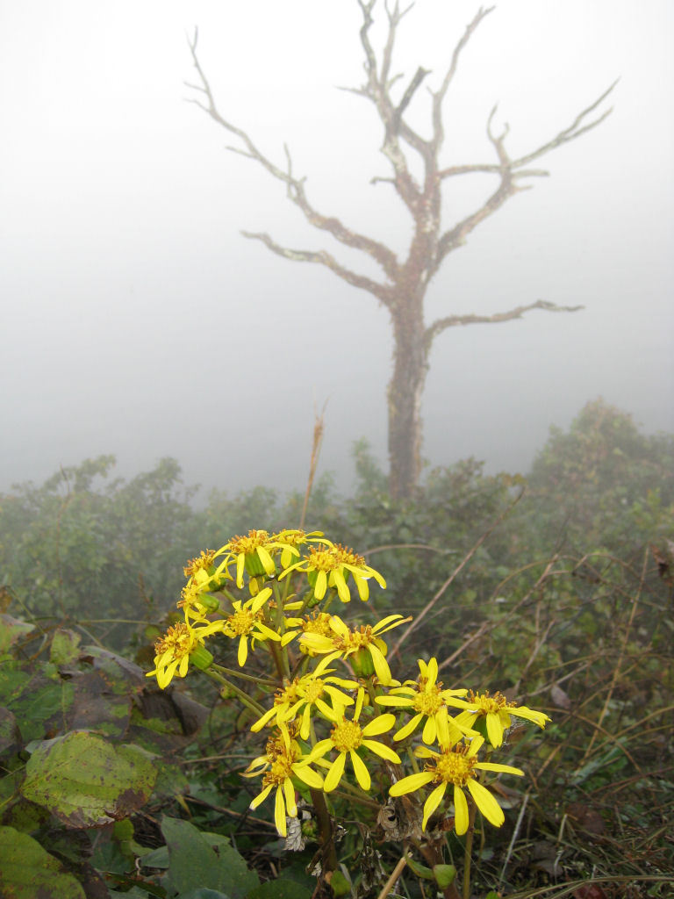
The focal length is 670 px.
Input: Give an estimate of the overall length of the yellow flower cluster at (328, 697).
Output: 18.3 centimeters
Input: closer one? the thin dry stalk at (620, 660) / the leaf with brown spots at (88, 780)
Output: the leaf with brown spots
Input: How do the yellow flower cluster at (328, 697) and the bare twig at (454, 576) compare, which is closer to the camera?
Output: the yellow flower cluster
